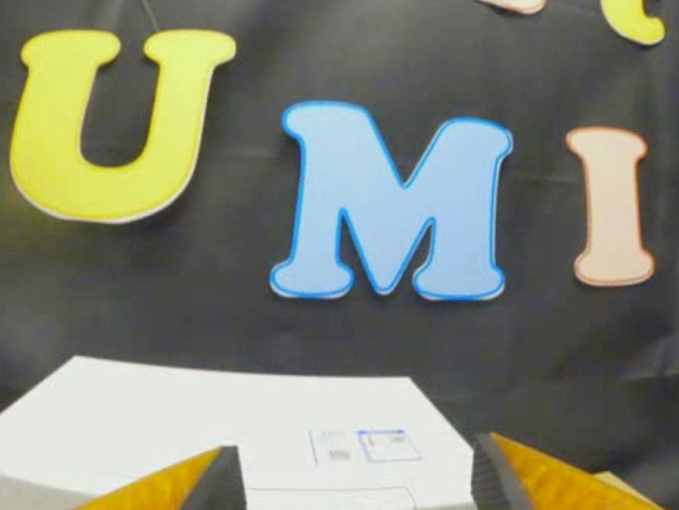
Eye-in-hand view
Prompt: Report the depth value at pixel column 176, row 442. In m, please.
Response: 0.38

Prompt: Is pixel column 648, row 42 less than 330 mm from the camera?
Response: No

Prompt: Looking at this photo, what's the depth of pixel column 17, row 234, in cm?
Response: 61

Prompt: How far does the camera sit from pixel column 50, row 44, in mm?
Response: 624

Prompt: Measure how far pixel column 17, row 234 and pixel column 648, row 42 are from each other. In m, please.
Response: 1.23

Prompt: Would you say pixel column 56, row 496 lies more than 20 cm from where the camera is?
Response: Yes

